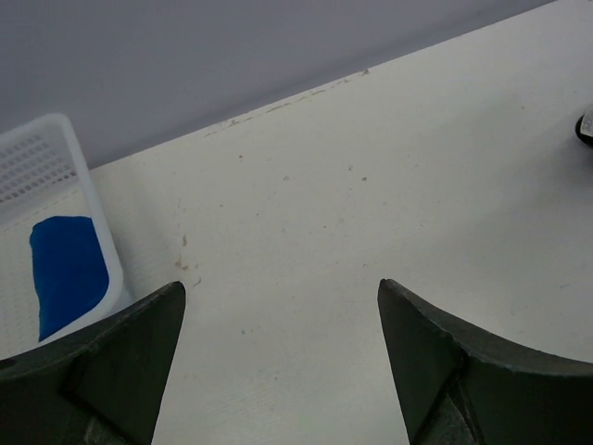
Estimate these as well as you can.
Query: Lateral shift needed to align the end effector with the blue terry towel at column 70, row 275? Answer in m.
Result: left 0.253
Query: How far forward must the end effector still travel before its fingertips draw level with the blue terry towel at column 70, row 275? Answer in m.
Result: 0.149
